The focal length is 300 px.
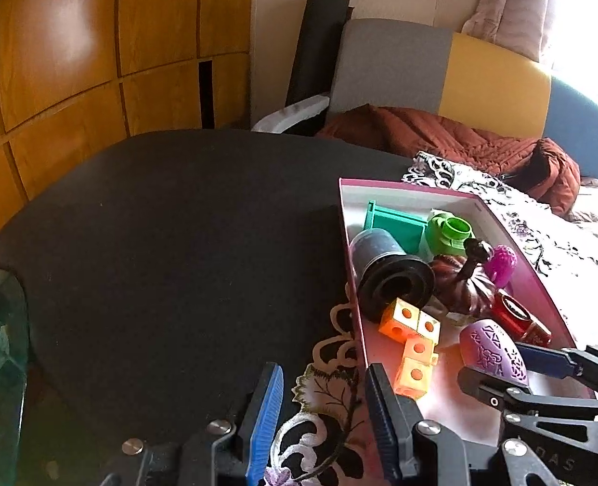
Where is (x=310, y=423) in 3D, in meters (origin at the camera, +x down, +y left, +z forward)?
(0.106, -0.006, 0.152)

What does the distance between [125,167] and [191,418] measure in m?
0.49

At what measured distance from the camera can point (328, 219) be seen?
32.5cm

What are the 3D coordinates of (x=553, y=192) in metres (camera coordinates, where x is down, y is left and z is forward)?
(-0.162, -0.630, 0.537)

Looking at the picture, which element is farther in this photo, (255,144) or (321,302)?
(255,144)

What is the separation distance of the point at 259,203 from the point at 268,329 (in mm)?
181

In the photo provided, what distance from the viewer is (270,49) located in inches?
47.38

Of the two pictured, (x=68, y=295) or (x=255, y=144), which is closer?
(x=68, y=295)

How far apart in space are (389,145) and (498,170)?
28.0 cm

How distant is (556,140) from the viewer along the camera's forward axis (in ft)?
2.25

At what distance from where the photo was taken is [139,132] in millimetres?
820

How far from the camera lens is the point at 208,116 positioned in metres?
1.11

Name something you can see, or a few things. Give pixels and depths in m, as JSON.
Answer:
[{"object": "purple patterned egg", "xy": [494, 348], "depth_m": 0.157}, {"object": "black round table", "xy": [162, 235], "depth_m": 0.308}, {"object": "pink-rimmed white box", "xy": [354, 303], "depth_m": 0.193}, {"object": "brown blanket", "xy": [450, 141], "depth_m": 0.694}]

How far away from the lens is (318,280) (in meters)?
0.25

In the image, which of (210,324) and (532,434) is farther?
(210,324)

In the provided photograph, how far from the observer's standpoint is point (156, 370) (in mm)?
182

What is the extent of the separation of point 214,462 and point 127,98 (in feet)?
3.21

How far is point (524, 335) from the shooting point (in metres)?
0.18
